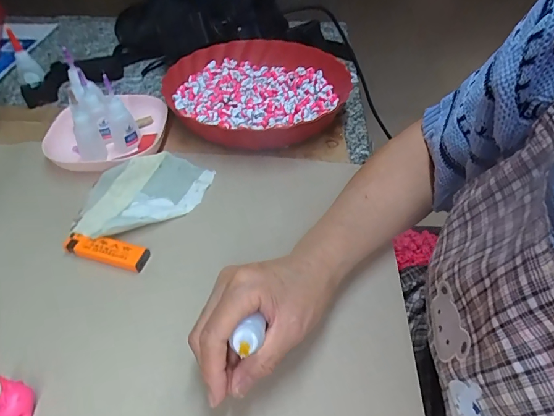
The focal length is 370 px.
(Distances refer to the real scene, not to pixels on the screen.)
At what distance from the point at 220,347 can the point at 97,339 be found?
0.445 feet

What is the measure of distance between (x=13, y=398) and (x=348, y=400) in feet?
0.779

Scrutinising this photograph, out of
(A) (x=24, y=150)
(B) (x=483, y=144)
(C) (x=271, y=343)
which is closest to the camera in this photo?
(C) (x=271, y=343)

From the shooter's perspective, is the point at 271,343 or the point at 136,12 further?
the point at 136,12

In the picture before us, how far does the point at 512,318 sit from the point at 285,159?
30.6 centimetres

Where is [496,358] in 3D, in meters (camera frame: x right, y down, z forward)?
(0.113, 0.078, 0.191)

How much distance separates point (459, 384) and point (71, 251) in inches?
13.44

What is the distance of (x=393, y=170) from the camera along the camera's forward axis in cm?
37.0

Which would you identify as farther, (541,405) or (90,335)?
(90,335)

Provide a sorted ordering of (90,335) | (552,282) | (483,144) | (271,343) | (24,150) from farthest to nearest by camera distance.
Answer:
(24,150)
(90,335)
(483,144)
(271,343)
(552,282)

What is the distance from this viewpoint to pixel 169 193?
0.401 metres

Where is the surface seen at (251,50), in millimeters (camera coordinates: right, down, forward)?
(-41, -249, 585)

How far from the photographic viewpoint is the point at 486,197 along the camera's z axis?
24.9 centimetres

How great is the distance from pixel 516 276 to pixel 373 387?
0.150 meters

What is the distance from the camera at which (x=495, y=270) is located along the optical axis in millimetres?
199

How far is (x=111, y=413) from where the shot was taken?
26.9 cm

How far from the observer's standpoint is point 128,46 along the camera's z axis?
63.8 centimetres

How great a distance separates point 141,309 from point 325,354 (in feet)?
0.529

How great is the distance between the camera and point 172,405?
27.1cm

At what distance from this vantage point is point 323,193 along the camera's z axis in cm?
40.5

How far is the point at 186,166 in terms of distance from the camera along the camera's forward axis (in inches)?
17.02

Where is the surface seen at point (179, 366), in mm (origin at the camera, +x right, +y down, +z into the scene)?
(-76, 124, 289)

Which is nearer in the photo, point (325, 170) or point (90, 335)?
point (90, 335)
